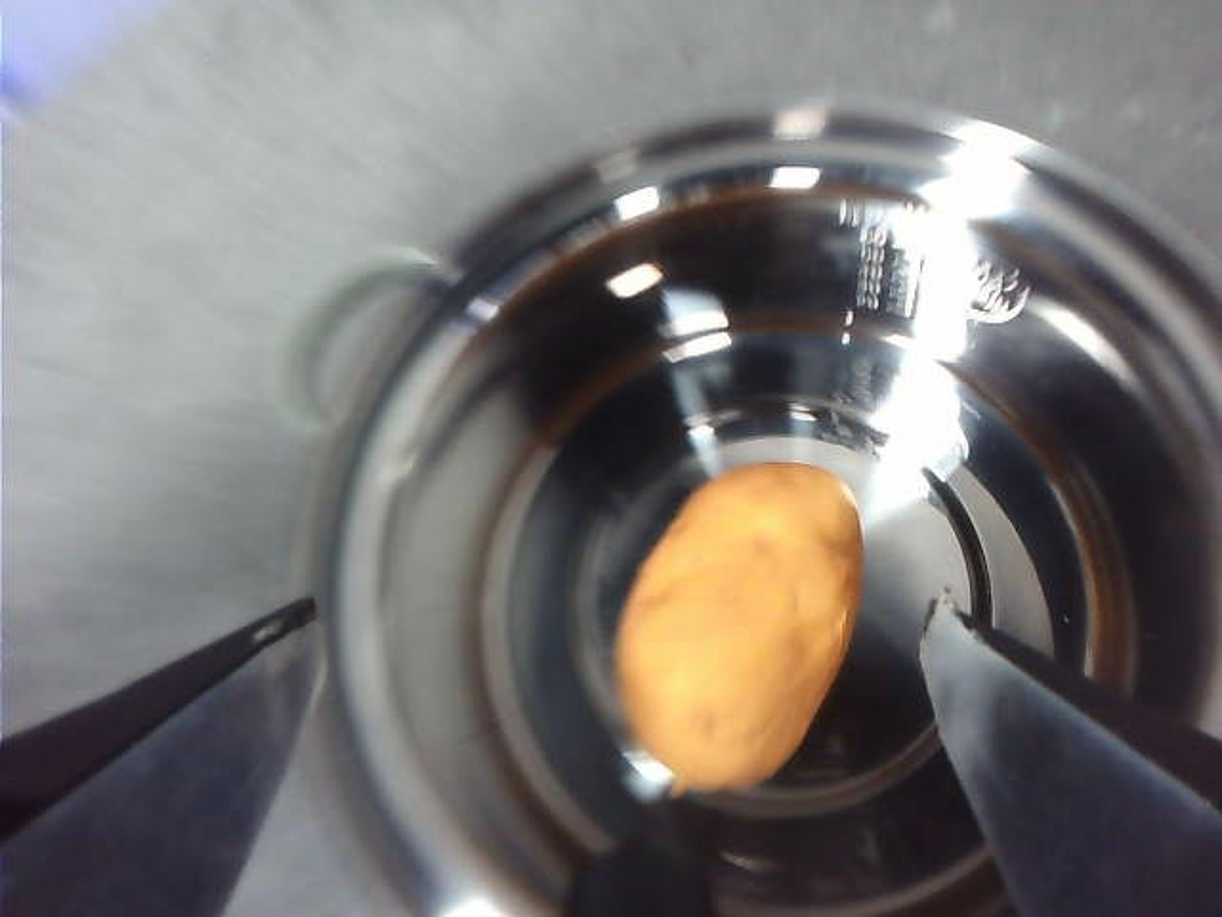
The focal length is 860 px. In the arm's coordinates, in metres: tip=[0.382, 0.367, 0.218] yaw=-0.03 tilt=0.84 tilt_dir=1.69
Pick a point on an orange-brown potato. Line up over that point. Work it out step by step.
Orange-brown potato: at (739, 619)
Where the gripper would land: (683, 722)
Offset right in the image ≈ 0.015 m
Offset up in the image ≈ 0.023 m
Image right, in the arm's axes = (cos(yaw), sin(yaw)) = (cos(-0.03), sin(-0.03)) = (1.000, -0.030)
Image up, in the arm's axes = (-sin(yaw), cos(yaw)) = (0.030, 1.000)
Move = offset right × image right + offset up × image up = 0.015 × (1.000, -0.030) + 0.023 × (0.030, 1.000) = (0.016, 0.023) m
Target = tip + move = (0.382, 0.367) + (0.016, 0.023) = (0.398, 0.390) m
Length of the move = √(0.016² + 0.023²) = 0.028 m
Lined up before the move (within 0.02 m)? 0.028 ≥ 0.02, so no
